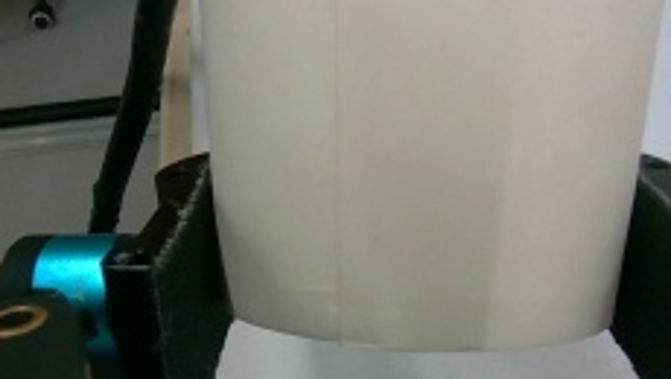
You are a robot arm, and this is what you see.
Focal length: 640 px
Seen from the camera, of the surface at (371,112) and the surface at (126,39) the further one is the surface at (126,39).
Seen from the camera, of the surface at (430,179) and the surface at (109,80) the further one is the surface at (109,80).
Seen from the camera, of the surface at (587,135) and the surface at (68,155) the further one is the surface at (68,155).
